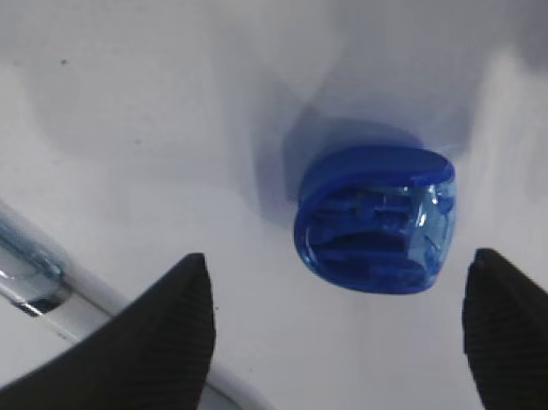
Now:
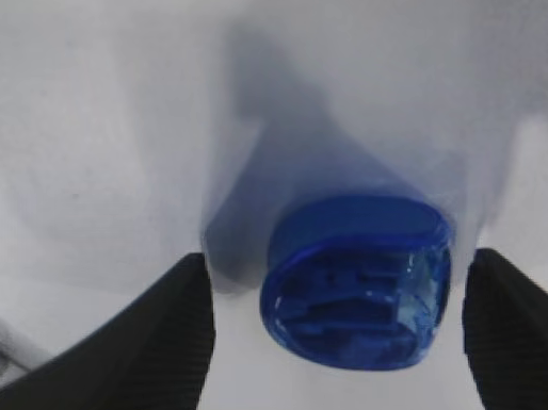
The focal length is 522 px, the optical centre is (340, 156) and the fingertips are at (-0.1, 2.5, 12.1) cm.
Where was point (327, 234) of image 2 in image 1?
[350, 171]
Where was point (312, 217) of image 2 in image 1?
[338, 161]
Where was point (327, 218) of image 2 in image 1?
[351, 161]
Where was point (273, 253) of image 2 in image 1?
[303, 191]
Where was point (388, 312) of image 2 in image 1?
[402, 243]
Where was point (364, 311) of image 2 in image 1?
[381, 242]
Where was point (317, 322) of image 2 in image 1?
[342, 250]
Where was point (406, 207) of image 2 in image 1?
[418, 152]
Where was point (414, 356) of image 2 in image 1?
[425, 281]
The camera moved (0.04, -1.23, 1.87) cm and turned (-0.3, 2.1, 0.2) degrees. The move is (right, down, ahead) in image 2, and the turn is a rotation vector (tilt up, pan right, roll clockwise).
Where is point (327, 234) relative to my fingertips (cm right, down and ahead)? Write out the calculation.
Match in image 1: (350, 171)
Lens distortion: small
Without the rotation = (350, 171) rotated by (0.3, -2.1, -0.2) degrees = (331, 168)
Disparity in y = 168 - 234 = -66 px
Pixels from centre = 168 - 156 = 12 px
Depth = (focal length * move down - pixels from centre * move ahead) / disparity = (522 * (-1.23) - 12 * 1.87) / (-66) = (-642.06 - 22.44) / (-66) = -664.5 / (-66) = 10.1 cm
Right of the camera = (x - centre x) * depth / focal length = (327 - 340) * 10.1 / 522 = -0.3 cm
Down from the camera = (y - centre y) * depth / focal length = (234 - 156) * 10.1 / 522 = 1.5 cm
From the fingertips = (right, down, depth) - fingertips = (-0.3, 1.5, 10.1) - (-0.1, 2.5, 12.1) = (-0.2, -1.0, -2.0) cm
Between the fingers? maybe
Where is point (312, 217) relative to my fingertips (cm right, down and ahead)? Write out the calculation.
Match in image 1: (338, 161)
Lens distortion: small
Without the rotation = (338, 161) rotated by (0.3, -2.1, -0.2) degrees = (319, 158)
Disparity in y = 158 - 217 = -59 px
Pixels from centre = 158 - 156 = 2 px
Depth = (focal length * move down - pixels from centre * move ahead) / disparity = (522 * (-1.23) - 2 * 1.87) / (-59) = (-642.06 - 3.74) / (-59) = -645.8 / (-59) = 10.9 cm
Right of the camera = (x - centre x) * depth / focal length = (312 - 340) * 10.9 / 522 = -0.6 cm
Down from the camera = (y - centre y) * depth / focal length = (217 - 156) * 10.9 / 522 = 1.3 cm
From the fingertips = (right, down, depth) - fingertips = (-0.6, 1.3, 10.9) - (-0.1, 2.5, 12.1) = (-0.5, -1.2, -1.2) cm
Between the fingers? maybe
